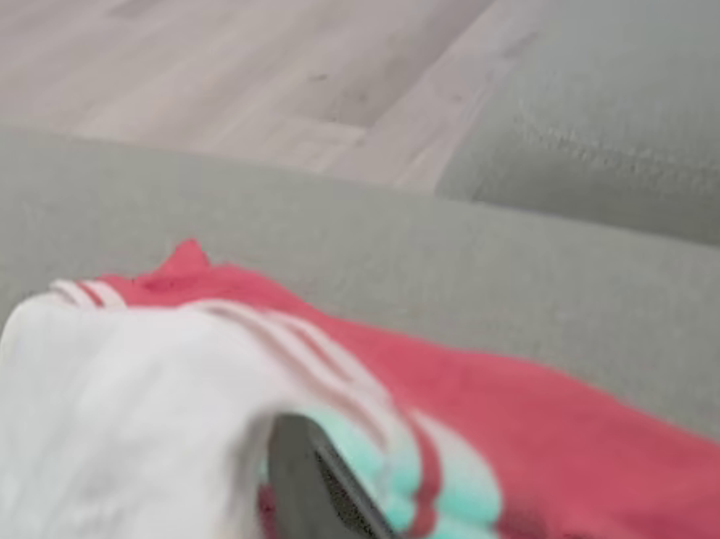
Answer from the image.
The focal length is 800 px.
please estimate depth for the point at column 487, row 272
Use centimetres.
It's roughly 31.6 centimetres from the lens.
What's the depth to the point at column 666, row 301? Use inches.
12.1 inches from the camera.
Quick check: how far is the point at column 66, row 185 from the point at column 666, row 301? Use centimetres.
That's roughly 24.4 centimetres.
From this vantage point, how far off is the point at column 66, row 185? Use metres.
It's about 0.363 metres away.
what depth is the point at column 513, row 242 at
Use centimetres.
Somewhere near 33.7 centimetres.
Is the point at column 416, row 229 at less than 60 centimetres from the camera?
yes
